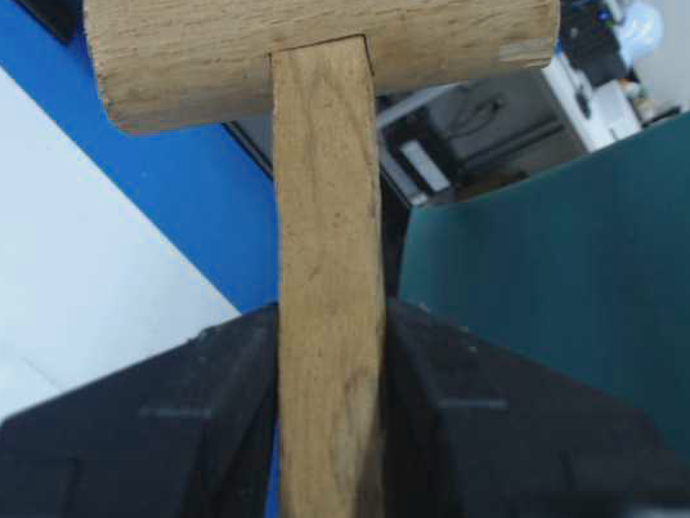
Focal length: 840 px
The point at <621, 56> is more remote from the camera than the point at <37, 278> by 1005 millimeters.
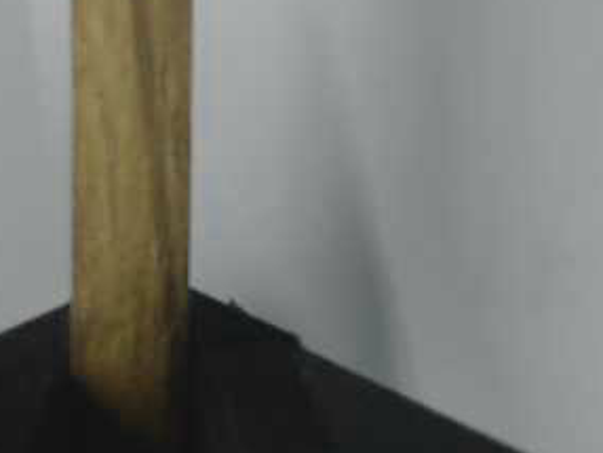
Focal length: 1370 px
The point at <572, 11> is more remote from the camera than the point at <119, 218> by 79 millimeters.
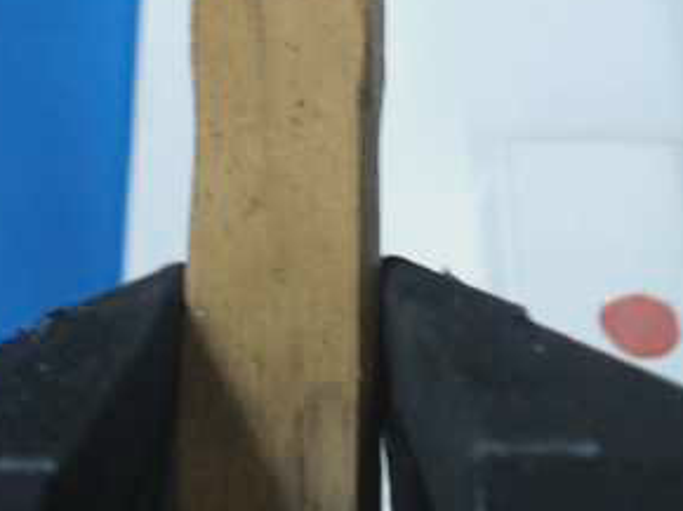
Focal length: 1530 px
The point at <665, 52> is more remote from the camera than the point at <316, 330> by 255 millimeters.
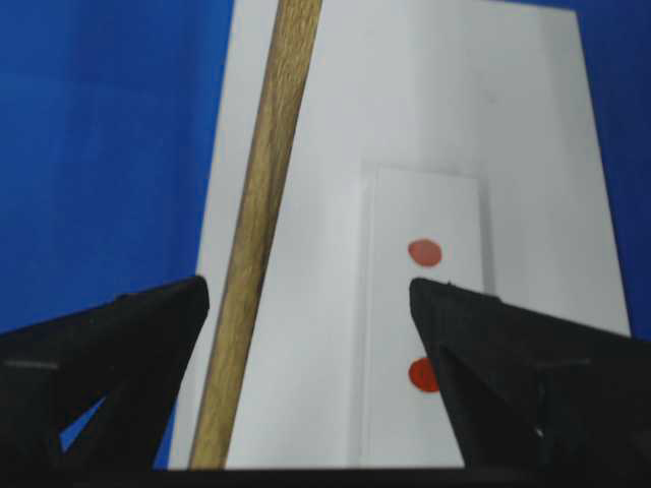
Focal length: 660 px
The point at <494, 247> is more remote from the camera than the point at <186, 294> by 206 millimeters.
